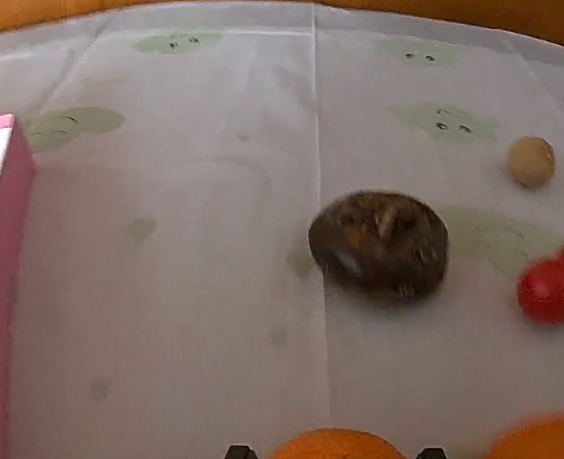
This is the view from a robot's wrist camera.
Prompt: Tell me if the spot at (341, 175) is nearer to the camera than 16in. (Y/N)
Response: Y.

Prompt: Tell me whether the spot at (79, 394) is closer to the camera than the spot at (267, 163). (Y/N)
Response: Y.

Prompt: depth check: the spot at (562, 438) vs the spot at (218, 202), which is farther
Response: The spot at (218, 202).

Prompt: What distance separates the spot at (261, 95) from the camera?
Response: 10.8in.

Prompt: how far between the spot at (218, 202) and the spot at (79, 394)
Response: 3.9in.

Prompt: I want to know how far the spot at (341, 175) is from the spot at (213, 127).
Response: 2.9in.

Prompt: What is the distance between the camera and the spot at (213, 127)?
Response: 9.8in.

